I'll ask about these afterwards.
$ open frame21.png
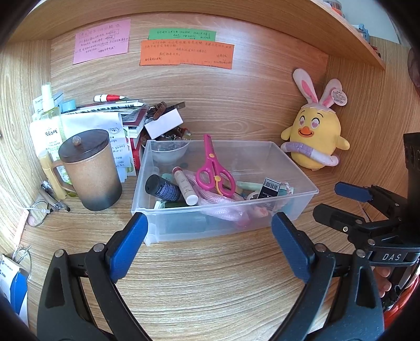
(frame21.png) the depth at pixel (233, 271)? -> 17.7 cm
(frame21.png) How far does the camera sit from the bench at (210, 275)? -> 17.1 cm
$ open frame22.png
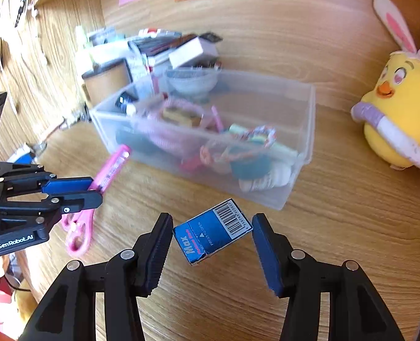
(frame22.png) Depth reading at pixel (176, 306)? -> 12.2 cm
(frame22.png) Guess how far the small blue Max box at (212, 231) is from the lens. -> 11.7 cm
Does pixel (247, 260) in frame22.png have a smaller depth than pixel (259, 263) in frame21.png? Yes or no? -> yes
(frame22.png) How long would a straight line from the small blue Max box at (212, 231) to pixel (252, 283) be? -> 6.4 cm
